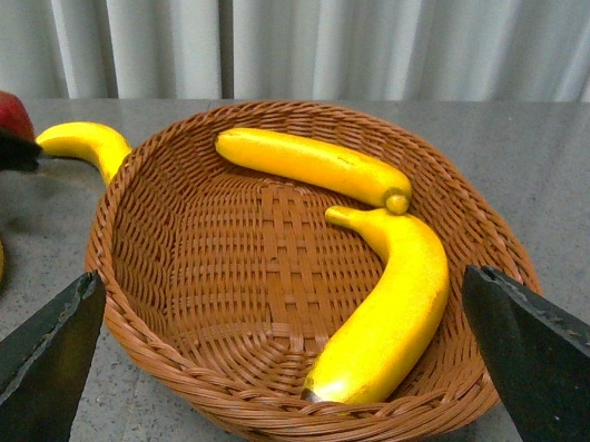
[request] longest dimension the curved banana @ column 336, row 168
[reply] roughly 176mm
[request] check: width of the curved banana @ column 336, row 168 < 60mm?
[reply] yes
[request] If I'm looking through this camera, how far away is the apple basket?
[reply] roughly 307mm
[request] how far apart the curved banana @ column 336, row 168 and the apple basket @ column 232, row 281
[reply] roughly 136mm
